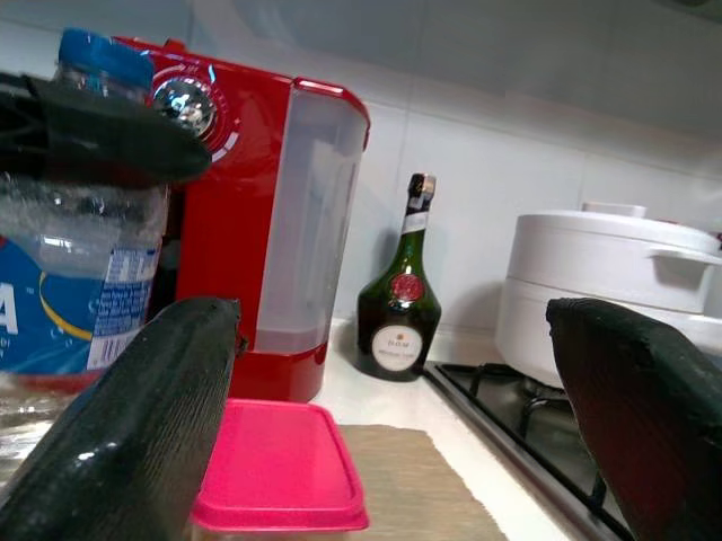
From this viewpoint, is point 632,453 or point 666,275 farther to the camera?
point 666,275

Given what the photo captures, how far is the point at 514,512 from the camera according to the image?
0.294 meters

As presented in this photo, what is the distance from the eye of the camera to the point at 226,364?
0.288 ft

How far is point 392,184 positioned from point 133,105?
0.465 meters

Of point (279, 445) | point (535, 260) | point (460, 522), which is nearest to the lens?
point (279, 445)

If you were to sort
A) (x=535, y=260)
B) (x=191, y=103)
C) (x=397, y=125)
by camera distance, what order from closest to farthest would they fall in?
(x=191, y=103), (x=535, y=260), (x=397, y=125)

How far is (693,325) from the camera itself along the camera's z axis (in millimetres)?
407

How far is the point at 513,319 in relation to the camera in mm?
481

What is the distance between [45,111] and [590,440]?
0.165m

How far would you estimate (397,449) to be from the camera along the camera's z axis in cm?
35.2

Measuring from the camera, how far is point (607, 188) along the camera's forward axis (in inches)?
26.84

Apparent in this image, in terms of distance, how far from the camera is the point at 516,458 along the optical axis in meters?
0.356

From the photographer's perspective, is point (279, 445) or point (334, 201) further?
point (334, 201)

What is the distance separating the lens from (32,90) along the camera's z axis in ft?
0.453

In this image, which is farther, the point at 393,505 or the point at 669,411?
the point at 393,505

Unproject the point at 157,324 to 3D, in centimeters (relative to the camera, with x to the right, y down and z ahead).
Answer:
(-3.2, 1.0, 7.3)

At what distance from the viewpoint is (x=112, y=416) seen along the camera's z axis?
55 millimetres

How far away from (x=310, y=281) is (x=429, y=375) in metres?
0.227

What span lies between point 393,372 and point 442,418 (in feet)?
0.299

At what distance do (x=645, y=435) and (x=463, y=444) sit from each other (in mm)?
344

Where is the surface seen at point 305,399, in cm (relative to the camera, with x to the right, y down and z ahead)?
(-4.6, 12.4, 41.1)

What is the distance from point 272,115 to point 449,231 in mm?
338

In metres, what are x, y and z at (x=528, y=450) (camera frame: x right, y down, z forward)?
(0.140, 0.152, 0.365)
